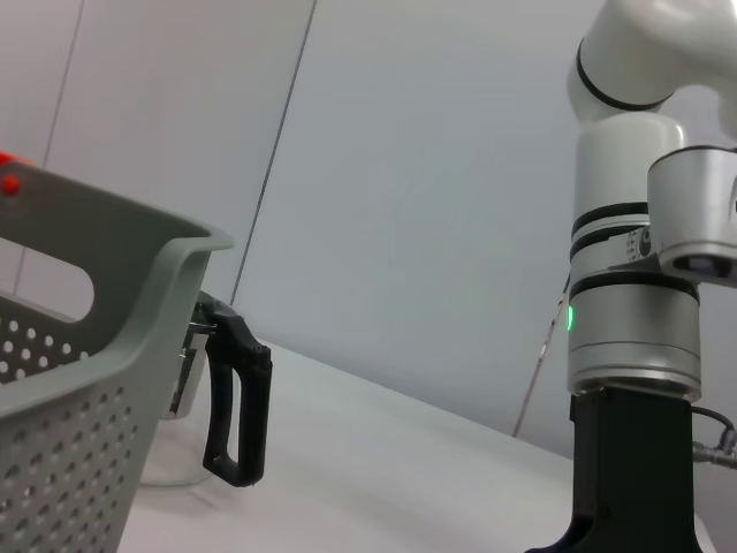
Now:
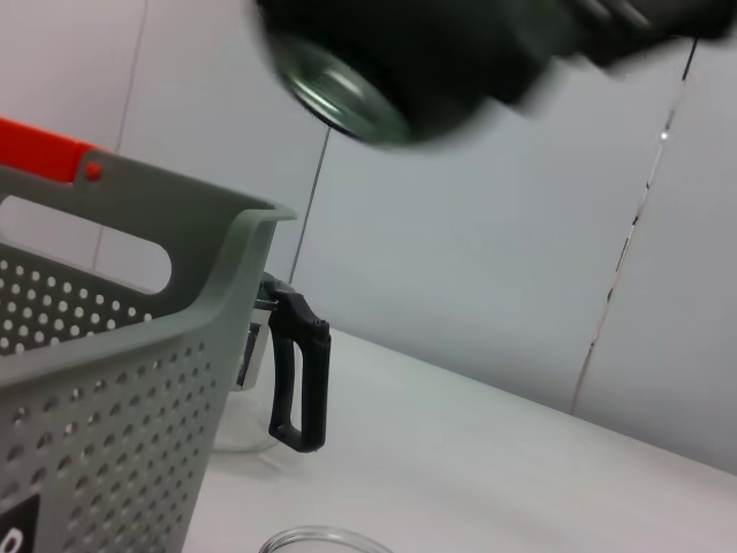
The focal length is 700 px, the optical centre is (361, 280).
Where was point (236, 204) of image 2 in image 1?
[167, 229]
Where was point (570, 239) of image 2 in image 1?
[518, 259]
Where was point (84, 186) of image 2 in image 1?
[2, 200]
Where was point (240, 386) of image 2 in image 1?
[173, 414]
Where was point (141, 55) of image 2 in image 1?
[75, 59]
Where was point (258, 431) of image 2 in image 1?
[192, 462]
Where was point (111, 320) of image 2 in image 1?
[25, 350]
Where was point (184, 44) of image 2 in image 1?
[123, 48]
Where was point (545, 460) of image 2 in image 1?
[489, 486]
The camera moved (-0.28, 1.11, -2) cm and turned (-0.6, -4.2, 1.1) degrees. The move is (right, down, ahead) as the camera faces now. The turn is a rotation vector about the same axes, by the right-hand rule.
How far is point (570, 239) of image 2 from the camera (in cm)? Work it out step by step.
In image 1: (518, 259)
Lens distortion: small
Without the rotation = (518, 259) rotated by (0.6, 4.2, -1.1) degrees = (572, 248)
Shift in y = 248 - 239 = 9 px, too small to triangulate
Estimated depth ≈ 80.8 cm
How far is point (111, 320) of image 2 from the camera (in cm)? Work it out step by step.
In image 1: (25, 350)
Lens distortion: small
Without the rotation = (25, 350) rotated by (0.6, 4.2, -1.1) degrees = (88, 346)
Shift in y = 346 - 320 = 26 px
Pixels from centre = 346 - 280 = 66 px
Depth = (focal length * move down - pixels from centre * move ahead) / shift = (700 * 1.11 - 66 * (-2)) / 26 = (777 - (-132)) / 26 = 909 / 26 = 35.0 cm
